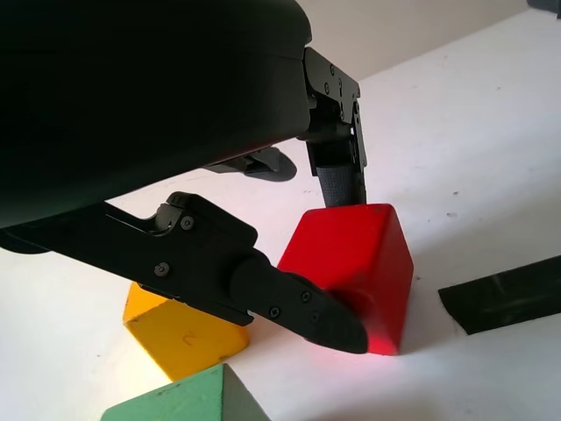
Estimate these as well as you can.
[request] Need depth of the yellow block seen at x=181, y=330 from the camera.
[reply] 6.9 in
[request] checking depth order, the spot at x=171, y=361 or the spot at x=88, y=348 nearer the camera?
[reply] the spot at x=171, y=361
[request] The spot at x=43, y=398 is how far from the camera?
[reply] 8.7 in
